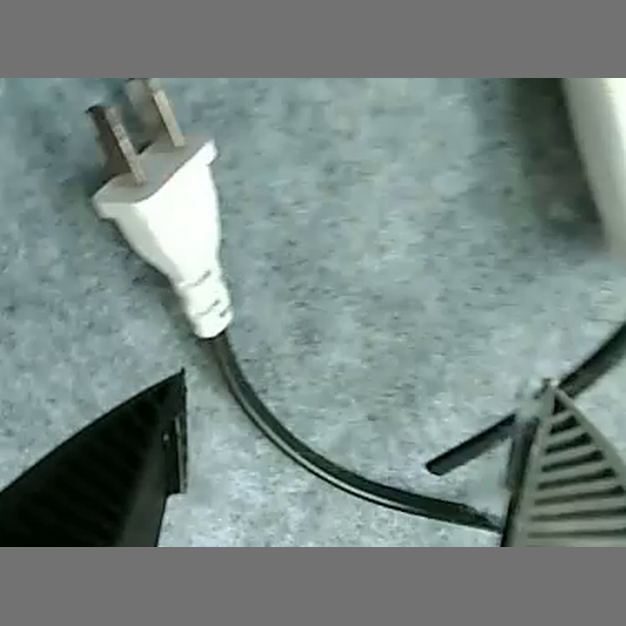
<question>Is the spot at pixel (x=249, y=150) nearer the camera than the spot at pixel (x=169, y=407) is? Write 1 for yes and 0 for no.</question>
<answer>0</answer>
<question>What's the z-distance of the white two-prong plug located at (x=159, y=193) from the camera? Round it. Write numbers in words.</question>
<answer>thirteen centimetres</answer>
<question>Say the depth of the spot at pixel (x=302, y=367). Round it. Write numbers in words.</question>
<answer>seventeen centimetres</answer>
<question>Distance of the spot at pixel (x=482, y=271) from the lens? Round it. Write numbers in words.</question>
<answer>sixteen centimetres</answer>
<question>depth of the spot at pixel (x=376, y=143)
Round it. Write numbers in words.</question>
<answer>fifteen centimetres</answer>
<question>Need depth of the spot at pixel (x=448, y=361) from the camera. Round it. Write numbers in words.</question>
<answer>seventeen centimetres</answer>
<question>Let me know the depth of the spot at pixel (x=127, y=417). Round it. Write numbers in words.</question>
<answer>eleven centimetres</answer>
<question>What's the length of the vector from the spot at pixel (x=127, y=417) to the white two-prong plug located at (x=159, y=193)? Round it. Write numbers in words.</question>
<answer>four centimetres</answer>
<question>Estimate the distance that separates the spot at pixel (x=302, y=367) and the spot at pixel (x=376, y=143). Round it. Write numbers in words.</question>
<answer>six centimetres</answer>
